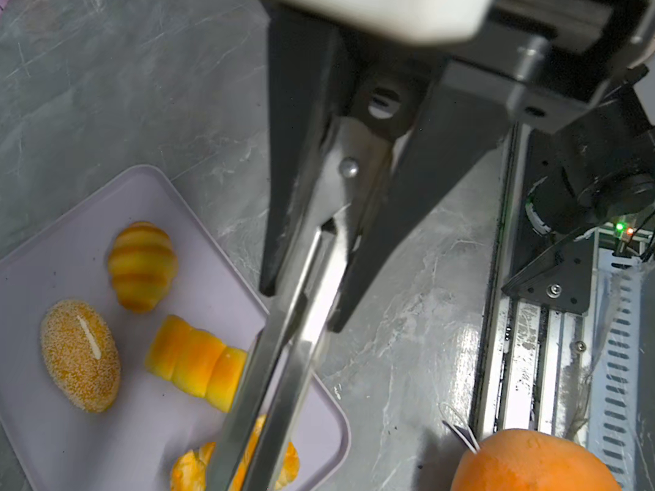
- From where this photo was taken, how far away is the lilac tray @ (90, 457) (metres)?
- 0.396 metres.
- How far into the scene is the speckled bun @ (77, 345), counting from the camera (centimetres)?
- 38.0 centimetres.
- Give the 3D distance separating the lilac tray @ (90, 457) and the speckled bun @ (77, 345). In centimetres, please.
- 10.4 centimetres.
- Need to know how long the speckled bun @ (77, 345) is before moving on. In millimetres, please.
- 108 millimetres.
